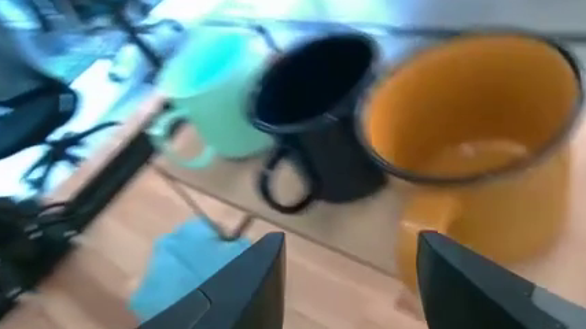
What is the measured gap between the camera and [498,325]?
0.07 m

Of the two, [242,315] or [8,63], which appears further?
[8,63]

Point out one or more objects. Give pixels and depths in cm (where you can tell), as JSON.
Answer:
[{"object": "crumpled blue-teal cloth", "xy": [181, 266], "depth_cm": 50.3}, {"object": "amber mug", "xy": [479, 118], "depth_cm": 27.2}, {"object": "black mug", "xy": [320, 104]}, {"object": "turquoise mug", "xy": [210, 81]}]

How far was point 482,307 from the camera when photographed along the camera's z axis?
0.07m

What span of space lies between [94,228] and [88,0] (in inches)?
117.69

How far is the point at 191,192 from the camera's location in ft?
2.23

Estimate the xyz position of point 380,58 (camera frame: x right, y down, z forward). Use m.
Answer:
(0.058, -0.070, 0.295)

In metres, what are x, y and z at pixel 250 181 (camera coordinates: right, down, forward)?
(-0.037, 0.015, 0.403)

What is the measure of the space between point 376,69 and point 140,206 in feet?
1.74

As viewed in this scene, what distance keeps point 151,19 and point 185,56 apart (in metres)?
3.53

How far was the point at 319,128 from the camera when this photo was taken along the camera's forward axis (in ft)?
0.90

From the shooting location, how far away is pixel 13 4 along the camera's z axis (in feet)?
10.29

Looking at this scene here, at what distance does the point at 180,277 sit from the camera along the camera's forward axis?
49.5 centimetres

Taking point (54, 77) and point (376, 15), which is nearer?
point (376, 15)

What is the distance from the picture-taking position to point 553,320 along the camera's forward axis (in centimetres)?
6.2

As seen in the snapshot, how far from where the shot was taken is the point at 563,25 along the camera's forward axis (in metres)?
1.66

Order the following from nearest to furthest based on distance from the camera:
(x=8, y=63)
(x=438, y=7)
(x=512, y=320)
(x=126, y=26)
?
(x=512, y=320), (x=438, y=7), (x=8, y=63), (x=126, y=26)
